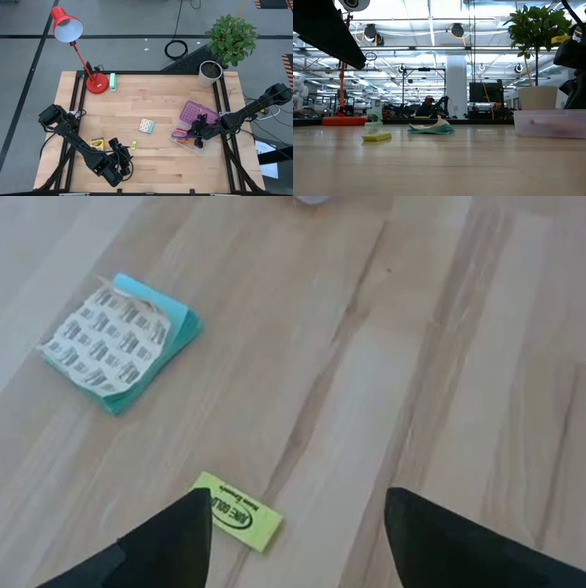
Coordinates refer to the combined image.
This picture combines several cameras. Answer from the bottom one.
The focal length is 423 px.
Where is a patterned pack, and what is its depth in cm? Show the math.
Location: (118, 338)
Opposite edges: (77, 386), (160, 293)
Span in pixels = √((160 - 77)² + (386 - 293)²) = 125 px
True span ≈ 7.5 cm
Distance = focal length · true span / span in pixels = 423 · 7.5 / 125 = 25.4 cm
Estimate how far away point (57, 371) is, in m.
0.27
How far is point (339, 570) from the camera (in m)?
0.19
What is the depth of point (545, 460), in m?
0.19
